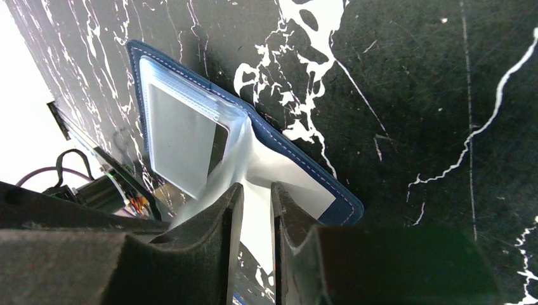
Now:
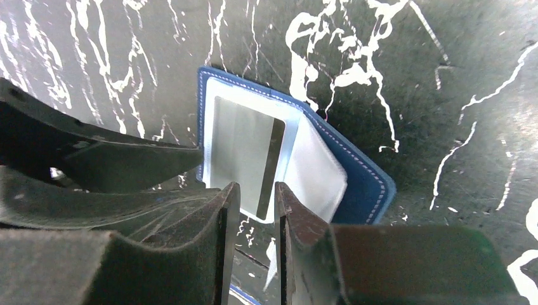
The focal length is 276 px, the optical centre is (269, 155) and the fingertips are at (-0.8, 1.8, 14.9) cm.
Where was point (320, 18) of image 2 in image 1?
[258, 70]
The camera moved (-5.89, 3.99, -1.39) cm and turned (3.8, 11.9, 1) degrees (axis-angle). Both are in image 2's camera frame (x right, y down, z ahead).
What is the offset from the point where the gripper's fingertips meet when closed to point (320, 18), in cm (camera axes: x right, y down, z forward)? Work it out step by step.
In image 1: (258, 70)
Lens distortion: small
Without the rotation = (258, 70) rotated by (-3.8, -11.9, -1) degrees = (199, 88)
Parallax in x = 199 − 320 = -121 px
Pixels from centre = 199 − 269 = -70 px
Depth = (focal length × move right − pixels from centre × move ahead) ÷ parallax = (276 × (-5.89) − (-70) × (-1.39)) ÷ (-121) = (-1625.64 − 97.3) ÷ (-121) = -1722.94 ÷ (-121) = 14.2 cm
Right of the camera = (x − centre x) × depth ÷ focal length = (320 − 269) × 14.2 ÷ 276 = 2.6 cm
Down from the camera = (y − centre y) × depth ÷ focal length = (18 − 155) × 14.2 ÷ 276 = -7.0 cm
From the fingertips = (right, down, depth) − fingertips = (2.6, -7.0, 14.2) − (-0.8, 1.8, 14.9) = (3.4, -8.8, -0.7) cm
Between the fingers? no
